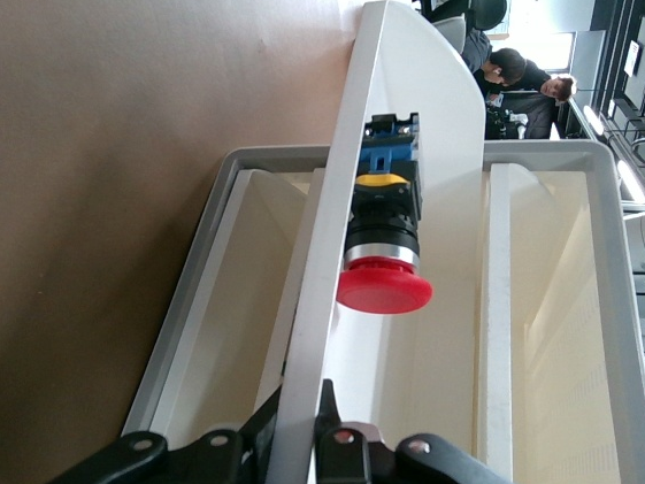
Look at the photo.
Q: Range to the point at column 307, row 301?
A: 5.8 inches
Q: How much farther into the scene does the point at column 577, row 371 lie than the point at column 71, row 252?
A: 3.3 inches
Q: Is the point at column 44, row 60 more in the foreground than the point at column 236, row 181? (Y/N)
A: Y
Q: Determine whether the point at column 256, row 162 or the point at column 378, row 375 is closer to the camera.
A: the point at column 378, row 375
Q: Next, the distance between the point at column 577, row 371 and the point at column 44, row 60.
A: 15.1 inches
